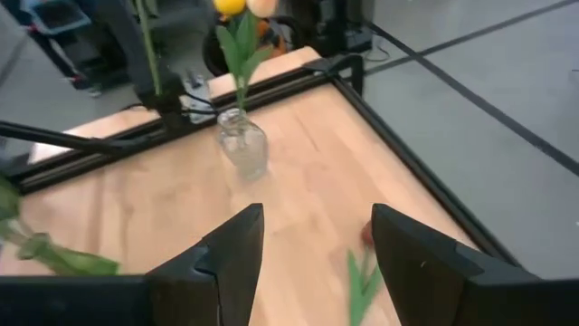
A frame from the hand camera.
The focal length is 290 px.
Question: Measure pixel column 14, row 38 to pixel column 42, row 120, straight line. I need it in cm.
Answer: 214 centimetres

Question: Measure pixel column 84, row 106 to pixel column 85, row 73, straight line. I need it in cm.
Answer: 28 centimetres

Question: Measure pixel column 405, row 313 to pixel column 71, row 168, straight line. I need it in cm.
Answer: 73 centimetres

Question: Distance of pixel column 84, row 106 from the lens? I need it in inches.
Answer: 94 inches

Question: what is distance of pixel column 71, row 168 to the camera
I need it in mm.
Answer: 614 millimetres

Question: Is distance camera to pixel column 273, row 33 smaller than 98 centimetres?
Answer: no

